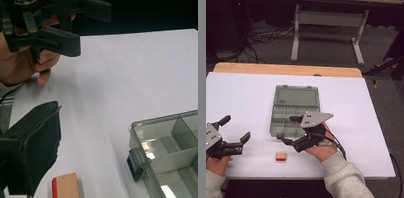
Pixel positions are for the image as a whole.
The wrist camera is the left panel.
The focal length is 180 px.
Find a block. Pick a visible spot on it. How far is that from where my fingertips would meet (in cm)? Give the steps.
Where the fingertips would meet: pixel (129, 109), depth ≈ 11.2 cm
Block: pixel (66, 186), depth ≈ 17.7 cm
Forward = object depth - fingertip depth = 17.7 - 11.2 = 6.5 cm
Right of the fingertips ≈ -5.7 cm
Down from the fingertips ≈ 8.0 cm
Straight-line distance = √(forward² + right² + down²) = √(6.5² + (-5.7)² + 8.0²) = 11.8 cm
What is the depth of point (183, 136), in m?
0.22
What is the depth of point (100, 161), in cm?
21.5
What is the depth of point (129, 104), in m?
0.29
